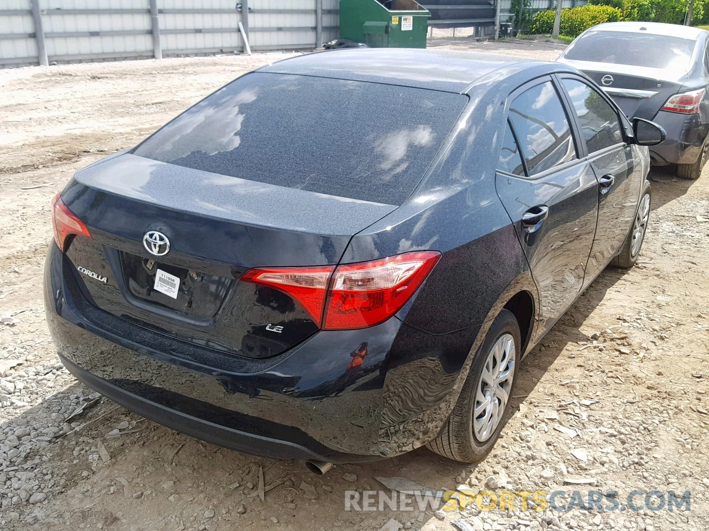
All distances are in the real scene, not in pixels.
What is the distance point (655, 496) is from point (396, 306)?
153 cm

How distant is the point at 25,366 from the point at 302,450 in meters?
1.97

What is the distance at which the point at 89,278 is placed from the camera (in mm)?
2594

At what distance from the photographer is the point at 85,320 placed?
2576 millimetres

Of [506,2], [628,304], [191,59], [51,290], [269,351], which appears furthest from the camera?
[506,2]

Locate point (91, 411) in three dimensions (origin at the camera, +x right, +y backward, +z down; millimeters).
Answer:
(-1227, -3217, 681)

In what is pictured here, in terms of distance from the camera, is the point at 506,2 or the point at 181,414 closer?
the point at 181,414

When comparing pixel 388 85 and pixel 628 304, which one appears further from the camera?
pixel 628 304

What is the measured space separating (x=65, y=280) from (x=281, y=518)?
4.06ft

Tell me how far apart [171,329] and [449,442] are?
118cm

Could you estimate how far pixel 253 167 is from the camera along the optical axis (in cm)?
273

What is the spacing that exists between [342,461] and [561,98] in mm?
2304

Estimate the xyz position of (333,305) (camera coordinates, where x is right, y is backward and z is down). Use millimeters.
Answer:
(-65, -2176, 125)

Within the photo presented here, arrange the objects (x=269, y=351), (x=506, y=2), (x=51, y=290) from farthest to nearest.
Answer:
(x=506, y=2) > (x=51, y=290) > (x=269, y=351)

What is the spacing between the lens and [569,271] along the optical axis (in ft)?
11.6

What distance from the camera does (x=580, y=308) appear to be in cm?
463

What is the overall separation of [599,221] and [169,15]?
15.9 m

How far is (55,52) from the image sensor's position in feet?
49.1

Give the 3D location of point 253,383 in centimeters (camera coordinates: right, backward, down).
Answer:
(-33, -223, 38)

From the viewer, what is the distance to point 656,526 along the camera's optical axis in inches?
106

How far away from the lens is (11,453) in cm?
291

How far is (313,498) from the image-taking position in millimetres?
2764
